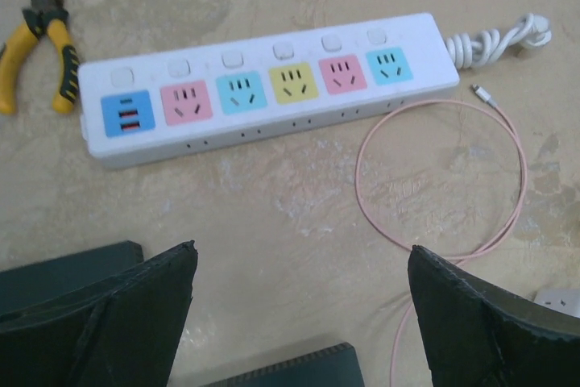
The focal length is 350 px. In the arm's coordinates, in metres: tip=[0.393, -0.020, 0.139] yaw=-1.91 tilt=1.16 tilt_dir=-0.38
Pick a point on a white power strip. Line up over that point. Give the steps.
White power strip: at (179, 102)
Where the gripper would land: (294, 278)
Offset right in the picture ≈ -0.090 m
Offset up in the picture ≈ 0.125 m
Picture right, in the arm's axes = (cos(yaw), sin(yaw)) = (cos(-1.91), sin(-1.91)) = (-0.333, -0.943)
Picture up, in the arm's axes = (-sin(yaw), cos(yaw)) = (0.943, -0.333)
Move = offset right × picture right + offset up × picture up = -0.090 × (-0.333, -0.943) + 0.125 × (0.943, -0.333) = (0.148, 0.043) m
Goal = tip + move = (0.393, -0.020) + (0.148, 0.043) = (0.541, 0.023) m
Distance to move = √(0.148² + 0.043²) = 0.154 m
Lined up to begin with (within 0.02 m)? 0.154 ≥ 0.02, so no
